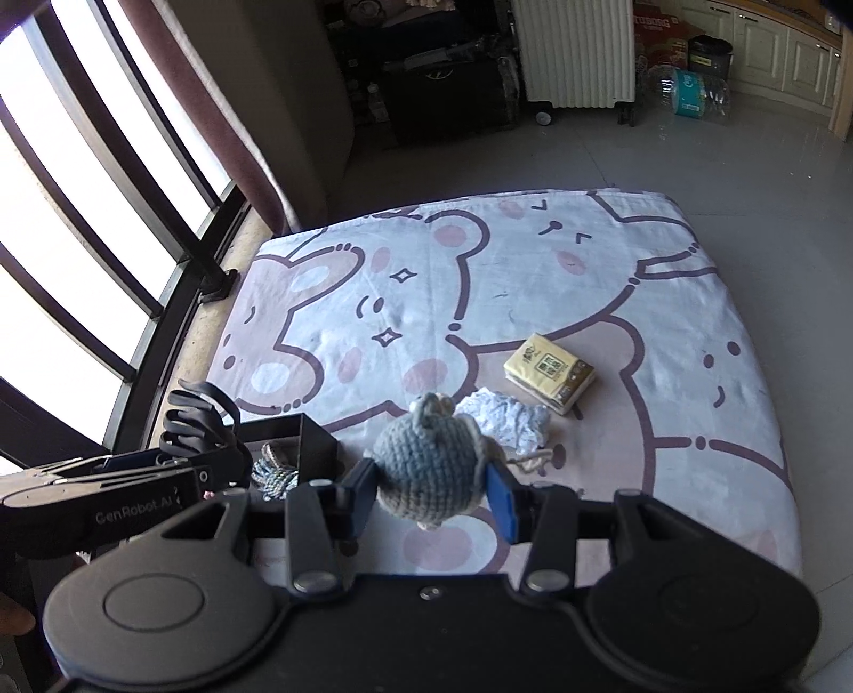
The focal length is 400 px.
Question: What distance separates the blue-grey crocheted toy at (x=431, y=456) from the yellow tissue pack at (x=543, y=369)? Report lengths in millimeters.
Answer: About 262mm.

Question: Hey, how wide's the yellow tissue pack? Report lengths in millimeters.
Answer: About 76mm across.

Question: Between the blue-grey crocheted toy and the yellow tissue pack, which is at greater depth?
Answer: My answer is the yellow tissue pack.

